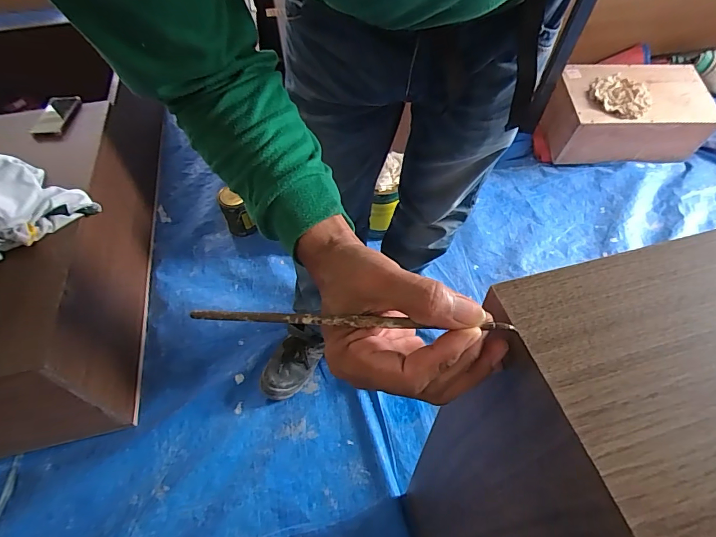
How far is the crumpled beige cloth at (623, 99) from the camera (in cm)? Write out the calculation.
Edges: (589, 84), (650, 108)
True span parallel to the image plane ≈ 21.4 cm
Span in pixels = √((650 − 589)² + (108 − 84)²) = 66 px
Focal length ≈ 410 px
Distance = focal length × true span / span in pixels = 410 × 21.4 / 66 = 132.9 cm
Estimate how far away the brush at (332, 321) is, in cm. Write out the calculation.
Edges: (188, 315), (513, 326)
True span parallel to the image plane ≈ 19.6 cm
Span in pixels = √((513 − 188)² + (326 − 315)²) = 325 px
Distance = focal length × true span / span in pixels = 410 × 19.6 / 325 = 24.7 cm
